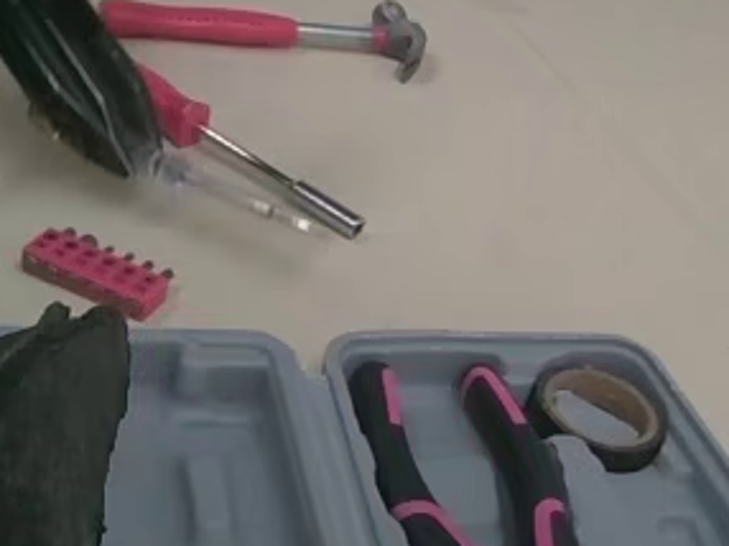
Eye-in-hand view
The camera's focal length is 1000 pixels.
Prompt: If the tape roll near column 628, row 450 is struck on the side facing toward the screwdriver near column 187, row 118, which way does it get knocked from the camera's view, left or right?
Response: Right

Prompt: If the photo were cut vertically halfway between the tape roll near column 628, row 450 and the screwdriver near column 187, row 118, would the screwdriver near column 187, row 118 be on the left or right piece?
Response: Left

